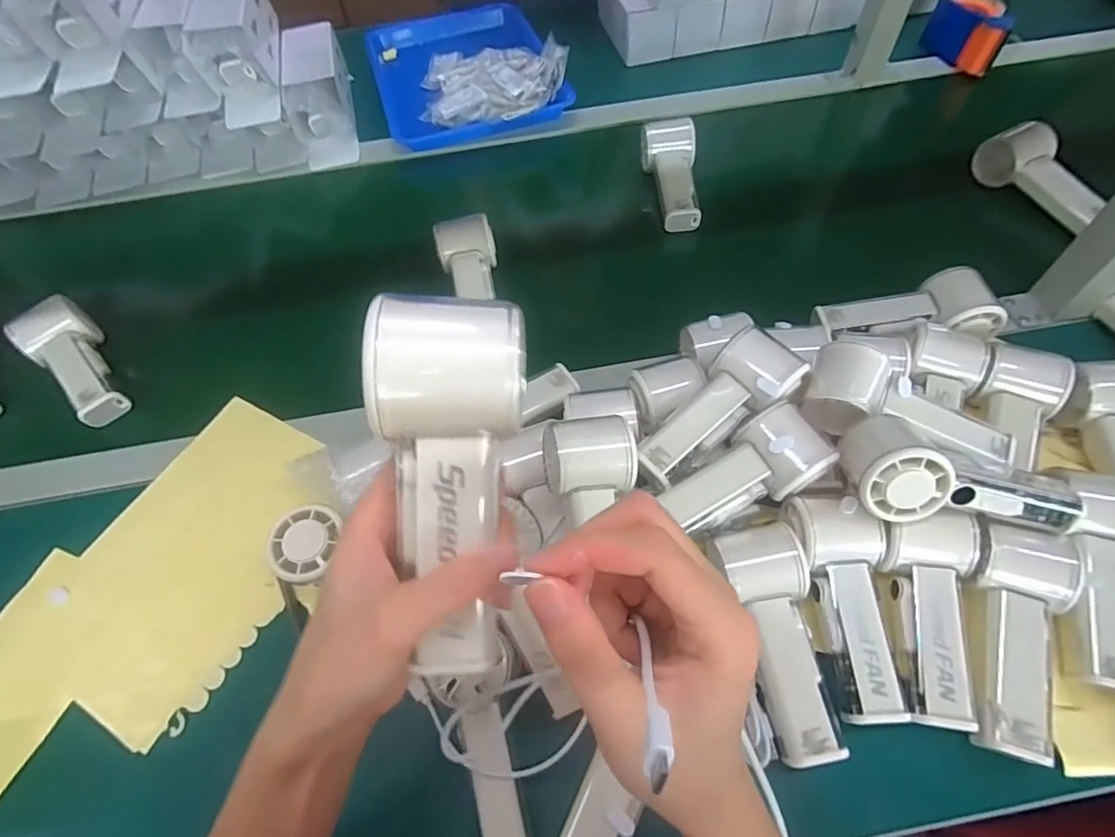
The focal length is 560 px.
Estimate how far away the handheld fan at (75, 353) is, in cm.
56.6
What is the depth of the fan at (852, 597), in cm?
39.8
